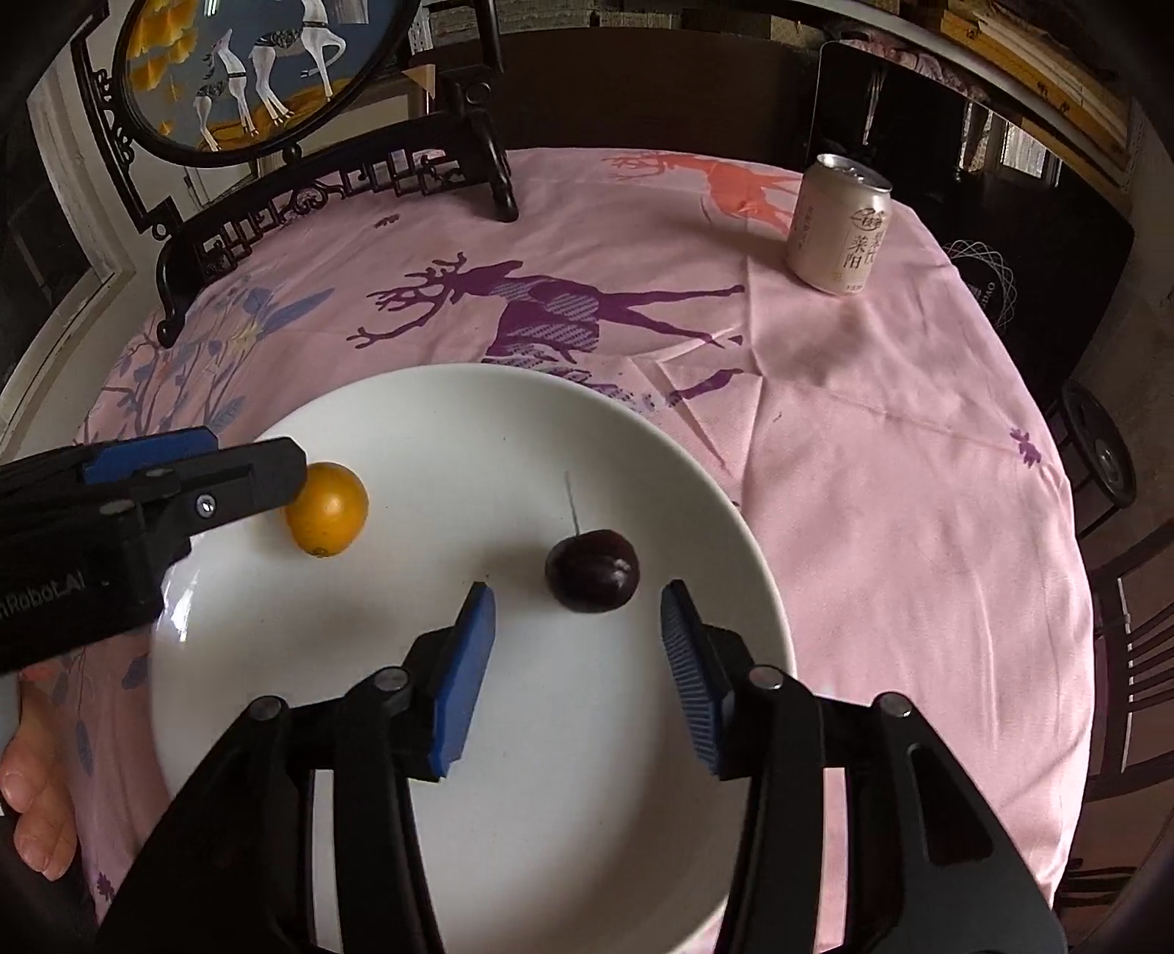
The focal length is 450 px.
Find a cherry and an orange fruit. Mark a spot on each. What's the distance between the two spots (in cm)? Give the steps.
Cherry: pixel (593, 571), depth ~ 13.9 cm
Orange fruit: pixel (326, 509), depth ~ 14.4 cm
Gap in the image plane ~ 9.7 cm
Depth gap = 14.4 - 13.9 = 0.5 cm
Distance = sqrt(gap in the image plane**2 + depth gap**2) = sqrt(9.7**2 + 0.5**2) = 9.7 cm
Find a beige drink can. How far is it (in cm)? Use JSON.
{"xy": [839, 223], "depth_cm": 21.3}
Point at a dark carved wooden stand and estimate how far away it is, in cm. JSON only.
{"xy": [330, 183], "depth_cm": 31.2}
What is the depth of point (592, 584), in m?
0.139
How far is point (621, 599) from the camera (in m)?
0.143
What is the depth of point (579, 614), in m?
0.156
